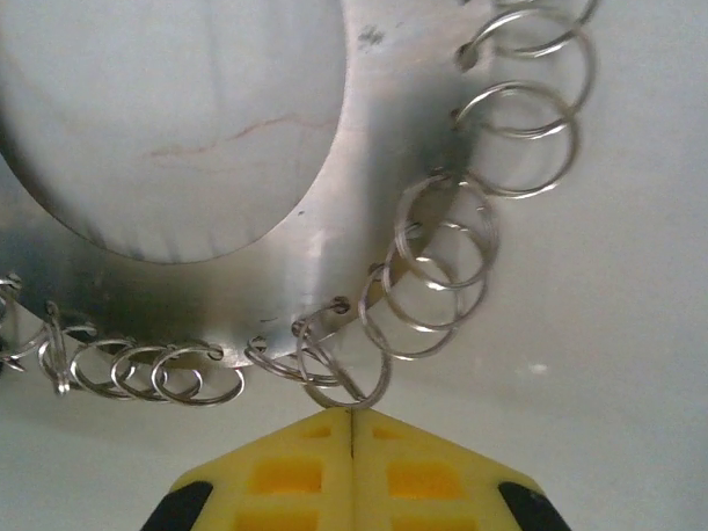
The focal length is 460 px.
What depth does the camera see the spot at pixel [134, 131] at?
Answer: Its depth is about 10.3 centimetres.
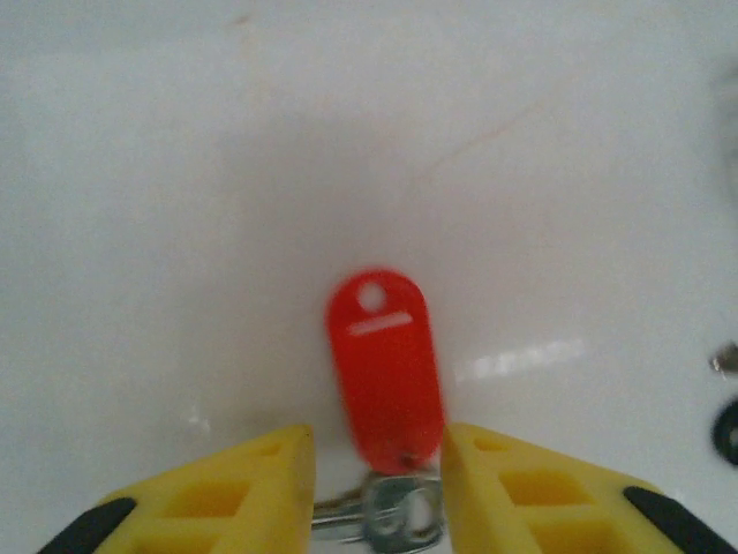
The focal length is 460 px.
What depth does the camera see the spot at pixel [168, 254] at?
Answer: Its depth is about 8.9 centimetres.
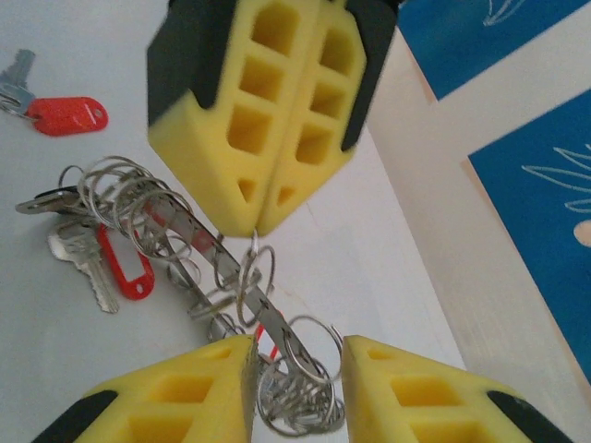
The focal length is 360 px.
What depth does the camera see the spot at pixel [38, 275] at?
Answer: Its depth is about 16.9 centimetres.
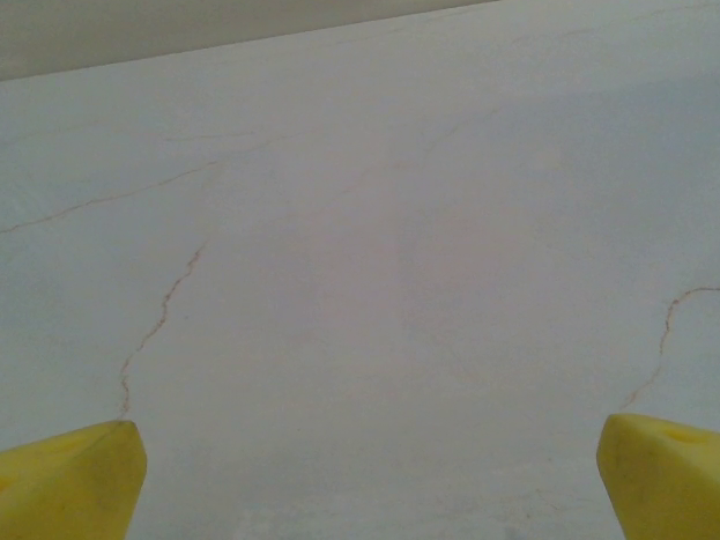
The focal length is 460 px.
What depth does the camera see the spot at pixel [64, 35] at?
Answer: Its depth is about 37.6 centimetres.
